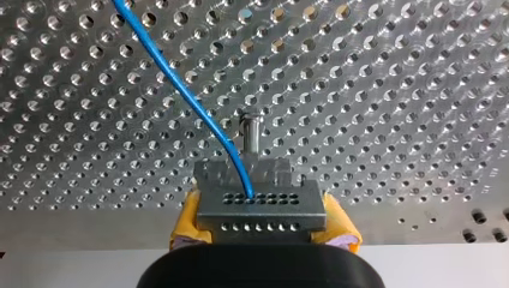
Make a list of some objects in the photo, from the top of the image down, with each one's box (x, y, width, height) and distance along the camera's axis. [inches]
1. metal bolt: [303, 6, 15, 16]; 8.9 in
2. metal bolt: [271, 7, 14, 16]; 8.9 in
3. metal bolt: [238, 8, 15, 16]; 8.9 in
4. metal bolt: [205, 10, 15, 15]; 8.9 in
5. metal bolt: [256, 25, 13, 13]; 9.2 in
6. metal bolt: [224, 28, 12, 10]; 9.3 in
7. metal bolt: [364, 36, 13, 13]; 9.3 in
8. metal bolt: [301, 38, 15, 15]; 9.4 in
9. metal bolt: [240, 40, 13, 14]; 9.4 in
10. metal bolt: [271, 40, 14, 13]; 9.4 in
11. metal bolt: [180, 43, 13, 13]; 9.5 in
12. metal bolt: [329, 66, 13, 12]; 9.9 in
13. metal bolt: [300, 67, 13, 12]; 9.9 in
14. metal bolt: [242, 68, 14, 14]; 9.9 in
15. metal bolt: [271, 68, 14, 12]; 9.9 in
16. metal bolt: [214, 70, 13, 12]; 10.0 in
17. metal bolt: [185, 71, 13, 12]; 10.0 in

